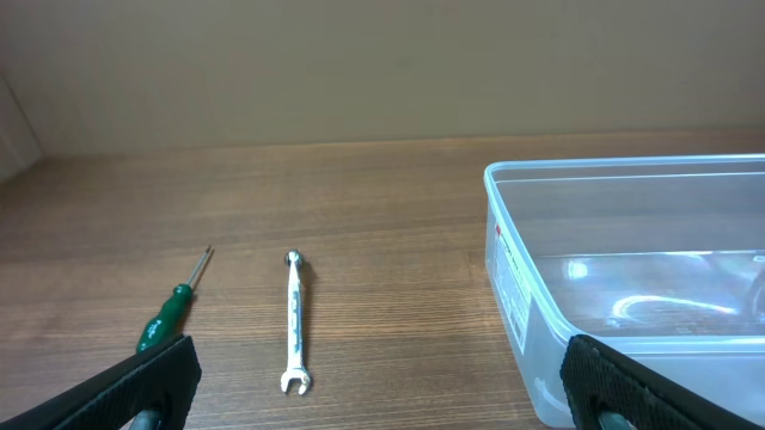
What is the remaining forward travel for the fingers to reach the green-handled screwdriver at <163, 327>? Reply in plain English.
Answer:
Along where the gripper points, the separation between its tips and the green-handled screwdriver at <163, 327> is 15.8 centimeters.
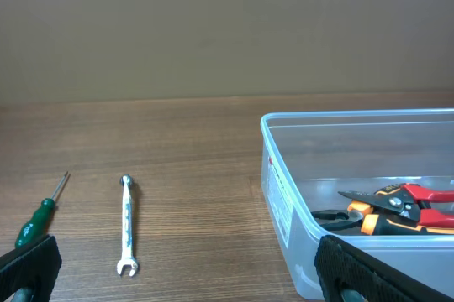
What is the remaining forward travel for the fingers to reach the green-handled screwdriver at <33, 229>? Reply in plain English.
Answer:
Along where the gripper points, the separation between its tips and the green-handled screwdriver at <33, 229> is 15.7 centimeters.
